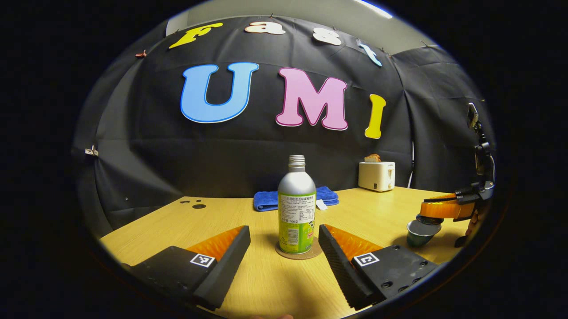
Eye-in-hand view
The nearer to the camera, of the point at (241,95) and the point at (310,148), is the point at (241,95).
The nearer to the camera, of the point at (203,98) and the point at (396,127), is the point at (203,98).
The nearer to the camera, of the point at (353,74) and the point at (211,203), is the point at (211,203).
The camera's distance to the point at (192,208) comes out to 39.0 centimeters.
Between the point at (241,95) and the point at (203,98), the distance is 14.3 centimeters.
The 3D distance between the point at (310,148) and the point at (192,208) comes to 50.9 centimeters.
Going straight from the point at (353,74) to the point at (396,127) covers 43.9 centimeters.
